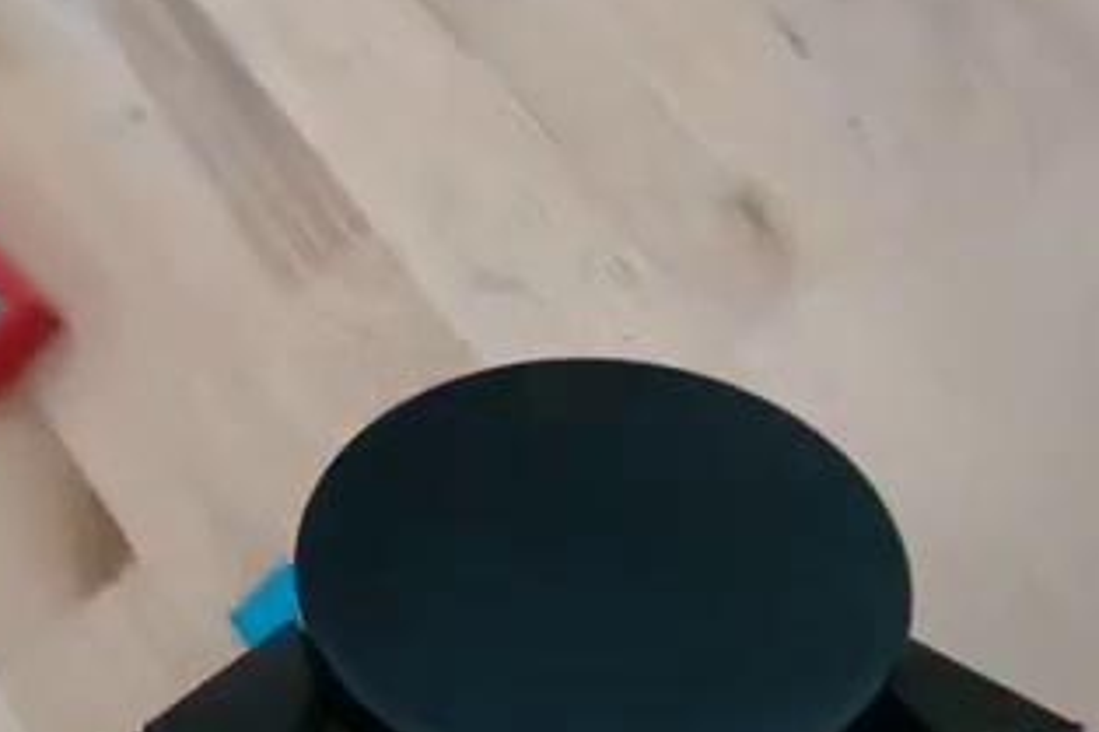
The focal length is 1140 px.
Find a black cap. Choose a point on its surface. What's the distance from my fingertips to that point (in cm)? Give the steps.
Where the fingertips would meet: at (568, 635), depth ≈ 10.9 cm
Black cap: at (607, 590), depth ≈ 8.2 cm
Ahead = object depth - fingertip depth = 8.2 - 10.9 = -2.7 cm
Right of the fingertips ≈ 0.0 cm
Down from the fingertips ≈ -0.8 cm
Distance = √(ahead² + right² + down²) = √((-2.7)² + 0.0² + (-0.8)²) = 2.8 cm
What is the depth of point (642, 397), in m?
0.097
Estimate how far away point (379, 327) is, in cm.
28.5
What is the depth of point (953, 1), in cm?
27.8
